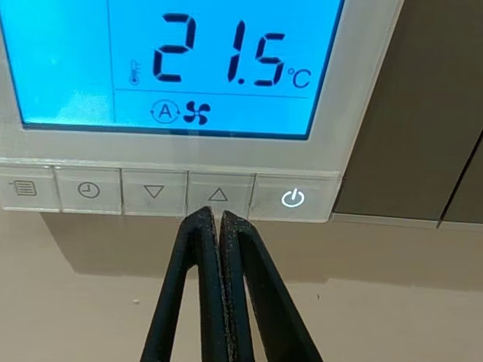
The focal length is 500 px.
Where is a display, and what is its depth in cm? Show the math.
Location: (177, 47)
Endpoints: (6, 50), (330, 50)
Apparent size = 330 - 6 = 324 px
Real size ≈ 6.5 cm
Depth = focal length * real size / apparent size = 500 * 6.5 / 324 = 10.0 cm
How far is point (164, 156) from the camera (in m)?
0.12
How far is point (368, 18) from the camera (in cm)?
9.3
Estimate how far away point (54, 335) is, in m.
0.20
